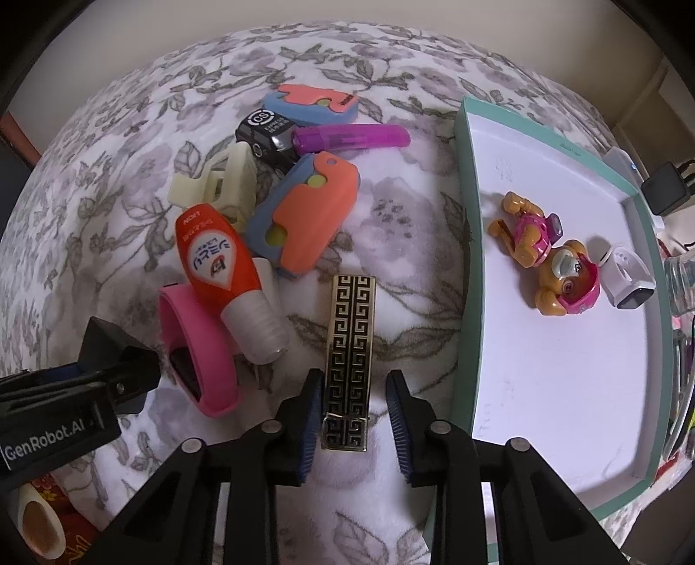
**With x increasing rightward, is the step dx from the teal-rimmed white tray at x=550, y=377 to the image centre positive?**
no

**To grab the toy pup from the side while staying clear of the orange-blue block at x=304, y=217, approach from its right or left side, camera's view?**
right

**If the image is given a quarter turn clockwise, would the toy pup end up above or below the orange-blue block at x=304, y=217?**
below

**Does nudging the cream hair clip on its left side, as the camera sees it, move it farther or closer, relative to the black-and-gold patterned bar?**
closer

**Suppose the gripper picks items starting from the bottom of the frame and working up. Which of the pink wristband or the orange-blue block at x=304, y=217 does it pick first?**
the pink wristband

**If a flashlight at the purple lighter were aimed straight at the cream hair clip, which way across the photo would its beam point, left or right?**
left

